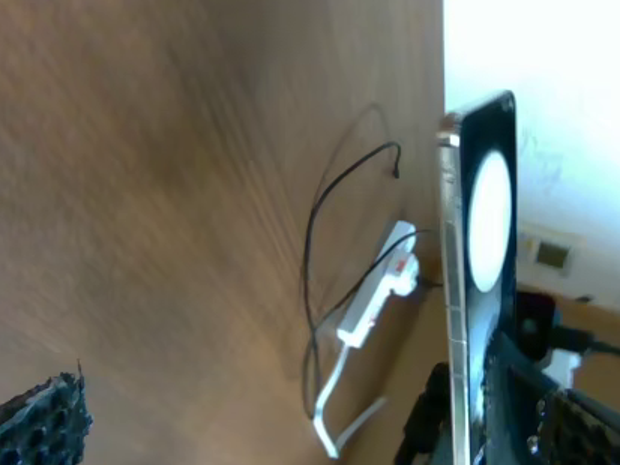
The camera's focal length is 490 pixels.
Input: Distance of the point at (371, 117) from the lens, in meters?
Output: 0.566
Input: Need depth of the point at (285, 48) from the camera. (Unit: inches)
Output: 15.5
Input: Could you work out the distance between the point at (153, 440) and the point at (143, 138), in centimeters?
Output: 24.8
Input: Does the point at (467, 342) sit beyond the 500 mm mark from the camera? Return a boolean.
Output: false
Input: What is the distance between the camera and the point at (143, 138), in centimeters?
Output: 29.9
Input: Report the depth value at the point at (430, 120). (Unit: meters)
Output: 0.748
